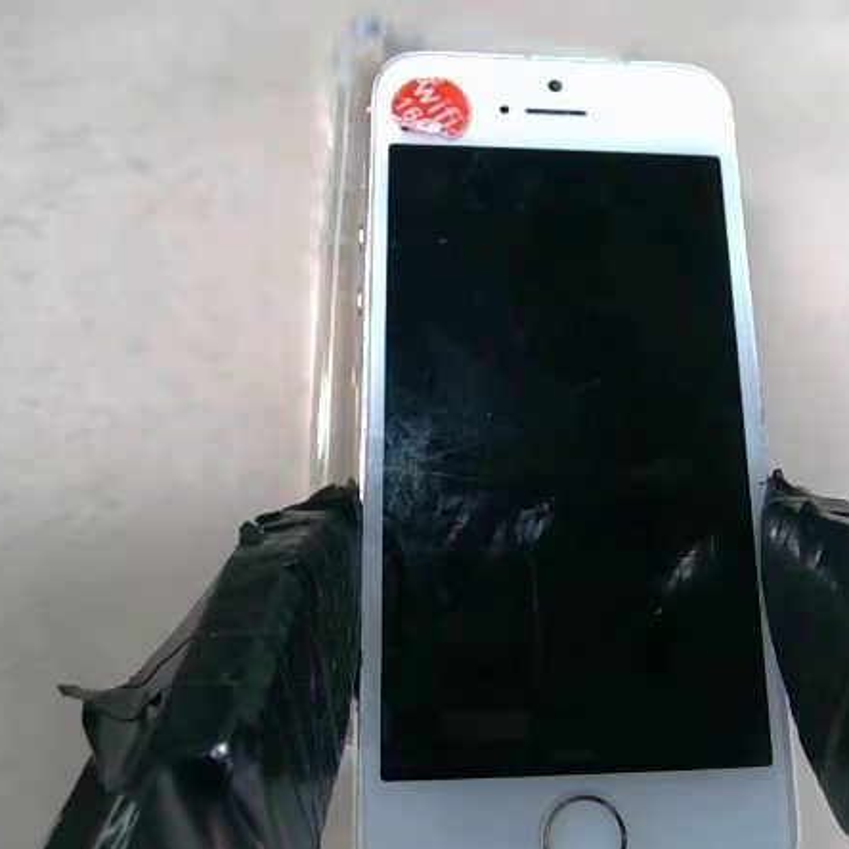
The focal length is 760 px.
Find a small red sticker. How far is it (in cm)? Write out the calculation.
Position in the image: (427, 106)
Endpoints: (395, 97), (470, 114)
Apparent span = sqrt((470 - 395)^2 + (114 - 97)^2) = 77 px
Physical span: about 1.1 cm
Distance = focal length * physical span / apparent span = 760 * 1.1 / 77 = 10.9 cm
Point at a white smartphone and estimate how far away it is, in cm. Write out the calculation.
Position in the image: (576, 737)
Endpoints: (364, 484), (763, 484)
Apparent span = 763 - 364 = 399 px
Physical span: about 5.3 cm
Distance = focal length * physical span / apparent span = 760 * 5.3 / 399 = 10.1 cm
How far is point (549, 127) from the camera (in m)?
0.111
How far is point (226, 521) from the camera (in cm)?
11.2
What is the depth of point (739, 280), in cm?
10.9
